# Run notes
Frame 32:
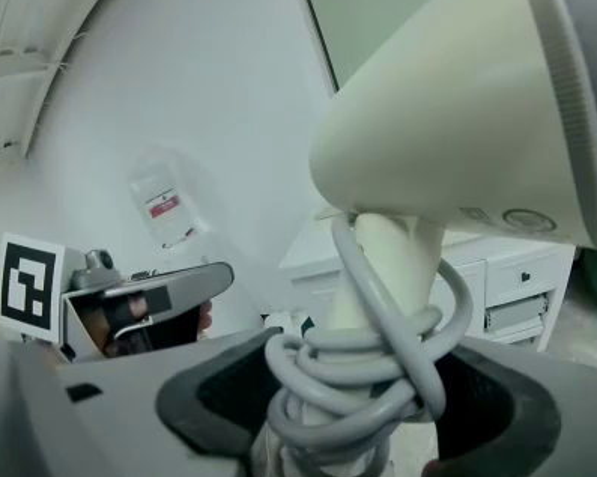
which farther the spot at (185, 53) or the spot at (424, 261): The spot at (185, 53)
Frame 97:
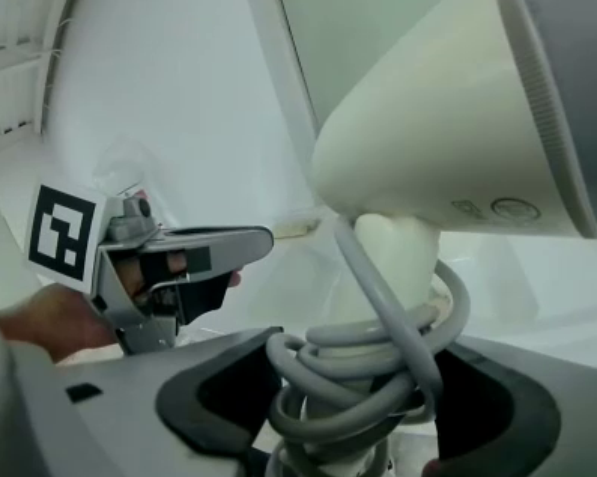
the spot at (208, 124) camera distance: 32.5 in
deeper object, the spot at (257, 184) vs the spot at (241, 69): The spot at (257, 184)
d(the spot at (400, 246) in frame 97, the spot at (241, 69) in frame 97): 32.3 in
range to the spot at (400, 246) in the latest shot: 3.4 in
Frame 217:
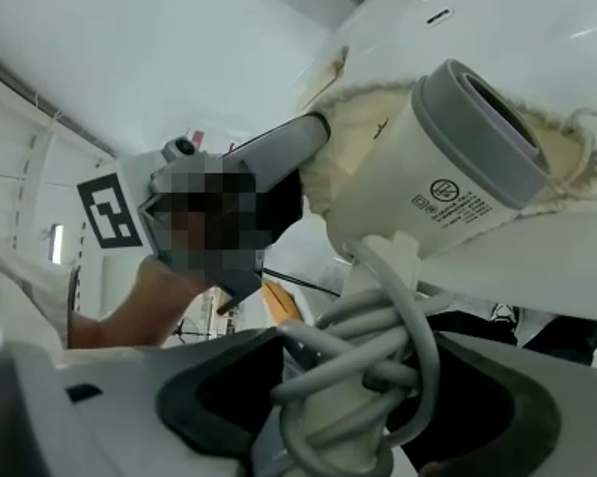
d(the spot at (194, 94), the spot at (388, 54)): 35.8 in
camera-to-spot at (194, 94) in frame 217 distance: 35.6 in
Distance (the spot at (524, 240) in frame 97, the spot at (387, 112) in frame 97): 20.8 in
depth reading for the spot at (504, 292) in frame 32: 21.3 in
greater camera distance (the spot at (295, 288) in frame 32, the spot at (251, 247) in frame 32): The spot at (251, 247) in frame 32
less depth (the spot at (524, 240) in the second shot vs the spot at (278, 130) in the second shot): The spot at (524, 240) in the second shot
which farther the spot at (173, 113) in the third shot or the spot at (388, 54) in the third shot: The spot at (173, 113) in the third shot
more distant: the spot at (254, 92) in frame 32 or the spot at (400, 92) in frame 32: The spot at (254, 92) in frame 32
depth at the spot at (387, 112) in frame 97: 2.7 in
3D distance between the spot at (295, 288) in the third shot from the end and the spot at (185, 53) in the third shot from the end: 51.3 in
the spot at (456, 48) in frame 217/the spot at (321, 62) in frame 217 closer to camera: The spot at (456, 48) in frame 217
